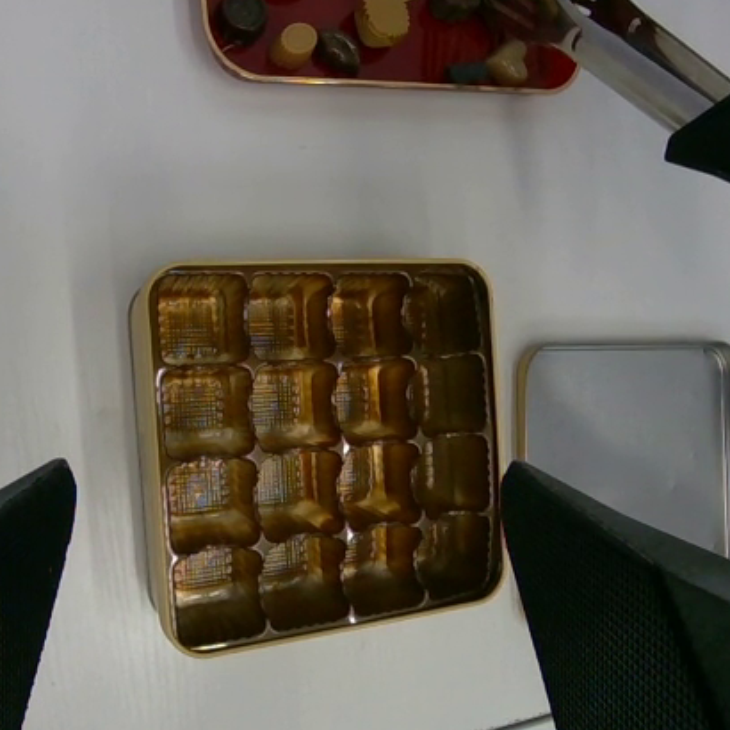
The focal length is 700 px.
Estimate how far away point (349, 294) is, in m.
0.372
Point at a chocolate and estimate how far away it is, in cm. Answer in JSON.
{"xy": [243, 15], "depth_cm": 36.1}
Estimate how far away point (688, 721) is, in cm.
8.0
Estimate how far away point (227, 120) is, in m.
0.374
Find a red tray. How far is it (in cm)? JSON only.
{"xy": [323, 2], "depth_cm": 38.9}
